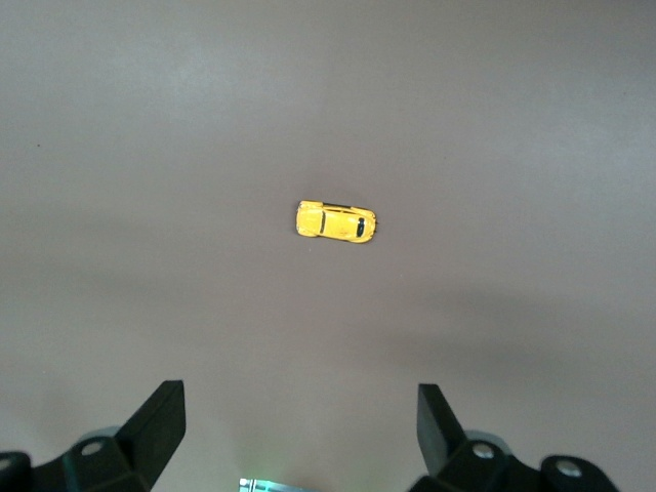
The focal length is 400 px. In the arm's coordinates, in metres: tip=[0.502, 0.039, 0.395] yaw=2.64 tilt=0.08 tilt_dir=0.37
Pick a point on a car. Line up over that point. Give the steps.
Car: pixel (336, 220)
Going straight down, the gripper lands at: (334, 240)
Gap right in the image ≈ 0.003 m
Gap up in the image ≈ 0.029 m
Image right, in the arm's axes = (cos(yaw), sin(yaw)) = (cos(2.64), sin(2.64)) = (-0.877, 0.481)
Image up, in the arm's axes = (-sin(yaw), cos(yaw)) = (-0.481, -0.877)
Move = gap right × image right + gap up × image up = 0.003 × (-0.877, 0.481) + 0.029 × (-0.481, -0.877) = (-0.017, -0.024) m
Target = tip + move = (0.502, 0.039) + (-0.017, -0.024) = (0.485, 0.015) m
Distance to move = √((-0.017)² + (-0.024)²) = 0.029 m
Lined up to begin with (within 0.02 m)? 0.029 ≥ 0.02, so no
